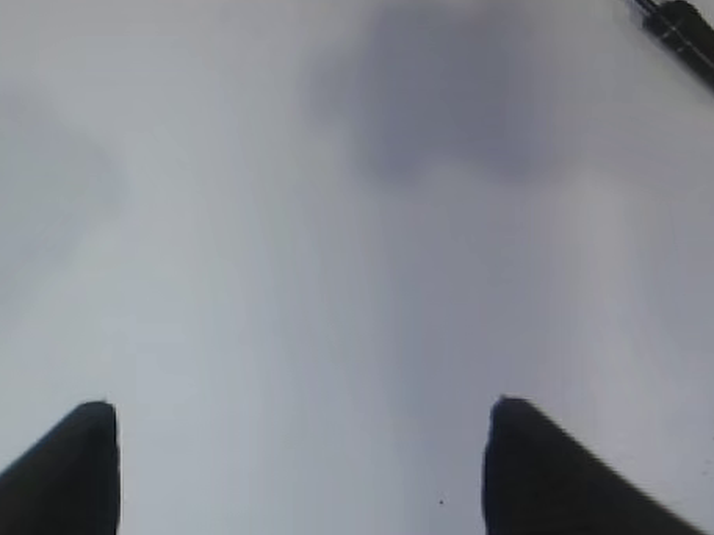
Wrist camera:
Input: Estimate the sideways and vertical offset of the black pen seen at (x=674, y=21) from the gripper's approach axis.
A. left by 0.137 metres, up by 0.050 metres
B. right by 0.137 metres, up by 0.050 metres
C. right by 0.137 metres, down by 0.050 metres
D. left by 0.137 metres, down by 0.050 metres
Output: B.
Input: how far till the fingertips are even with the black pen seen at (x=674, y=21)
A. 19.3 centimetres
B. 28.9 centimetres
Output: A.
